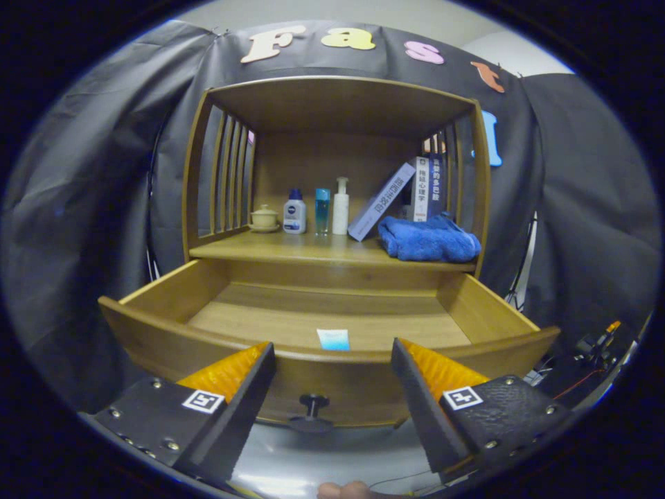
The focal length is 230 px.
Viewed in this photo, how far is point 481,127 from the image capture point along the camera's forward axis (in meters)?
0.308

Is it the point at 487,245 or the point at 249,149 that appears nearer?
the point at 249,149

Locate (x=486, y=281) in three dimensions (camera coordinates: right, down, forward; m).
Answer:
(0.694, 0.159, 0.844)

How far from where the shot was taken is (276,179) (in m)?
0.698

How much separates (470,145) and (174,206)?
111.0 centimetres

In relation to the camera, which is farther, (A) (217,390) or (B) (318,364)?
(B) (318,364)

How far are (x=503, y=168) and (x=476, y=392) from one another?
1.018m

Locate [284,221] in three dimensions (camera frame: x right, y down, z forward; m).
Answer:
(-0.139, -0.094, 0.644)

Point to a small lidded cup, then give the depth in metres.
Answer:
(264, 217), 0.623 metres

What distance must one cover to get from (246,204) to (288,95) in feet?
1.379

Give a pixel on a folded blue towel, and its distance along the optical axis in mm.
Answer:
[429, 238], 369 mm

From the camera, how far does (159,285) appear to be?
270 mm

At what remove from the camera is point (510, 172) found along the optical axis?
2.272ft

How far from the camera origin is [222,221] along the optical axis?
513 mm

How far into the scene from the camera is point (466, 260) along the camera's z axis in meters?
0.368

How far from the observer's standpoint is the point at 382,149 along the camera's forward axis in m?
0.665

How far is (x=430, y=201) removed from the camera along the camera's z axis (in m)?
0.521

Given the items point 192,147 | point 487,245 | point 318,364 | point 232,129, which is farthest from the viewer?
point 487,245

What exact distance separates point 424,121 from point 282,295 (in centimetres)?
60.6

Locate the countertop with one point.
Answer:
(310, 248)
